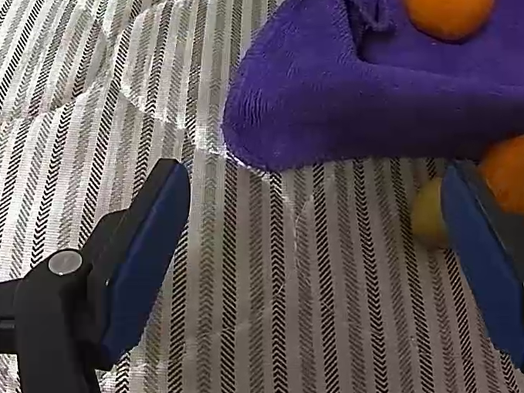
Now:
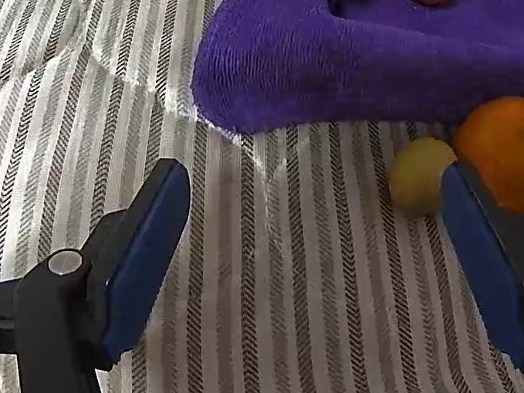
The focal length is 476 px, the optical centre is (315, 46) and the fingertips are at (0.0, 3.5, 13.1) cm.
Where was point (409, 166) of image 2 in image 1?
[429, 201]
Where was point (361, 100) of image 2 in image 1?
[383, 138]
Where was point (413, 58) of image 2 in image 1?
[433, 98]
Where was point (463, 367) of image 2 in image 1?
[479, 389]
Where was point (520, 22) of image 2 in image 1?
out of view
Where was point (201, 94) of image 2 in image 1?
[230, 133]
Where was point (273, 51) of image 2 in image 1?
[301, 93]
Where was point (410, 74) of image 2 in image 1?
[430, 113]
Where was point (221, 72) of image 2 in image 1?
[252, 113]
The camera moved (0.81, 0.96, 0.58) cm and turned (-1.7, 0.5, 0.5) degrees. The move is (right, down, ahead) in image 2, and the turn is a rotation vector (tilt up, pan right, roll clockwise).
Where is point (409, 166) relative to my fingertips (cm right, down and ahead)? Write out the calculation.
Match in image 1: (429, 201)
Lens distortion: too large to triangulate
Estimated depth: about 14.7 cm
Right of the camera = (x - centre x) * depth / focal length = (409 - 315) * 14.7 / 476 = 2.9 cm
Down from the camera = (y - centre y) * depth / focal length = (166 - 46) * 14.7 / 476 = 3.7 cm
Offset = (right, down, depth) - fingertips = (2.9, 3.7, 14.7) - (0.0, 3.5, 13.1) = (2.9, 0.2, 1.6) cm
If I closed now, would that point be between the fingertips? maybe
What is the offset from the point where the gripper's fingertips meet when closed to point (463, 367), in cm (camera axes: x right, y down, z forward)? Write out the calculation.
Match in image 1: (479, 389)
Lens distortion: too large to triangulate
Estimated depth: about 12.0 cm
Right of the camera: about 4.7 cm
Down from the camera: about 10.2 cm
Offset = (right, down, depth) - fingertips = (4.7, 10.2, 12.0) - (0.0, 3.5, 13.1) = (4.7, 6.7, -1.1) cm
If I closed now, would that point be between the fingertips? no
